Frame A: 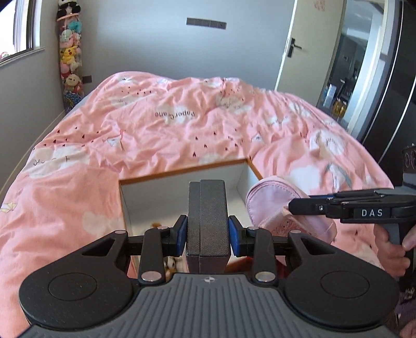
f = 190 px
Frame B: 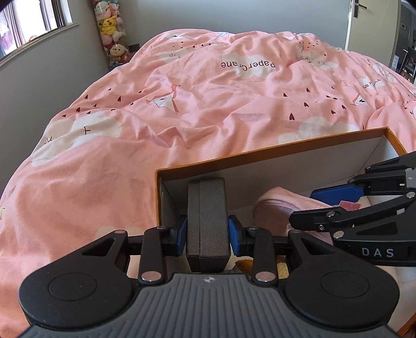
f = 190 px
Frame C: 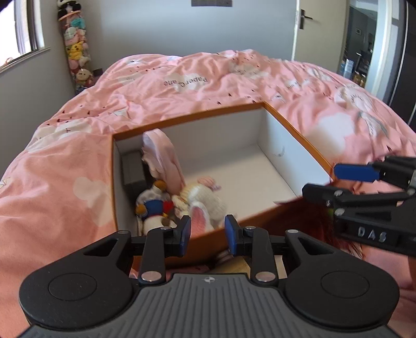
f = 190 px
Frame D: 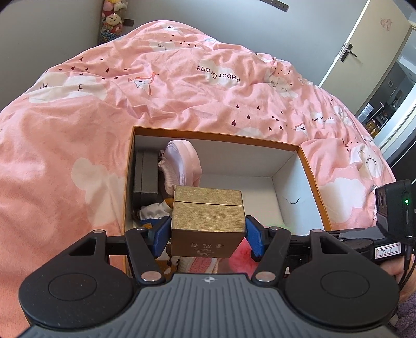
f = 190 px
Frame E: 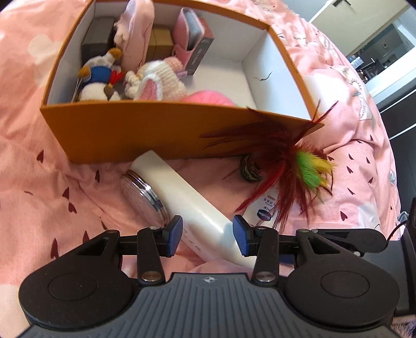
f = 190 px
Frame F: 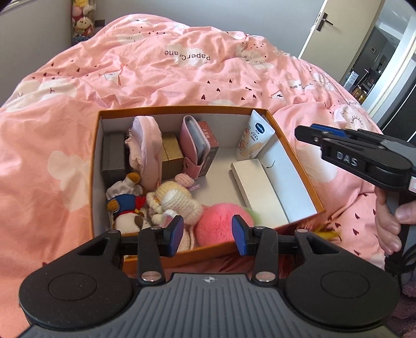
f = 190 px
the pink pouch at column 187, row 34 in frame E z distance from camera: 0.2 m
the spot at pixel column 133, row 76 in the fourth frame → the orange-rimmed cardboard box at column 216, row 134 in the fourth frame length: 0.4 m
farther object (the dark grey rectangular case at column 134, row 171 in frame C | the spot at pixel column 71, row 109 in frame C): the spot at pixel column 71, row 109 in frame C
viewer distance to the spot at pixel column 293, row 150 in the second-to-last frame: 0.2 m
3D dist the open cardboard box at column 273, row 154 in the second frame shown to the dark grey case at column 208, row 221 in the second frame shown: 0.1 m
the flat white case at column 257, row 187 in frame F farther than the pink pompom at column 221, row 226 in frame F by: 0.1 m
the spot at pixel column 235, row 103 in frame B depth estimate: 0.4 m
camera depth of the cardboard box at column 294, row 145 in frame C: 0.3 m
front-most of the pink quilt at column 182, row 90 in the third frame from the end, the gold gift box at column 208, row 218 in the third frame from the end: the gold gift box
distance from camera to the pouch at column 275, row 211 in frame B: 0.2 m
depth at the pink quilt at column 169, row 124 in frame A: 0.7 m
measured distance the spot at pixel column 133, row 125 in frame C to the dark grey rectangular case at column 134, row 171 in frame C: 0.2 m
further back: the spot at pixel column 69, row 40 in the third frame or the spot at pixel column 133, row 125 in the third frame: the spot at pixel column 69, row 40 in the third frame
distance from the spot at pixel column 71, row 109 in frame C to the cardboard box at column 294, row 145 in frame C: 0.7 m
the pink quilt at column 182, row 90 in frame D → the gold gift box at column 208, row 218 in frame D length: 0.5 m
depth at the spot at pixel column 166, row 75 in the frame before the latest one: 0.2 m
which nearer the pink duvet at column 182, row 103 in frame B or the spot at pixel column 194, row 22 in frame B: the pink duvet at column 182, row 103 in frame B
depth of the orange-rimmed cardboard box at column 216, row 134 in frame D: 0.3 m
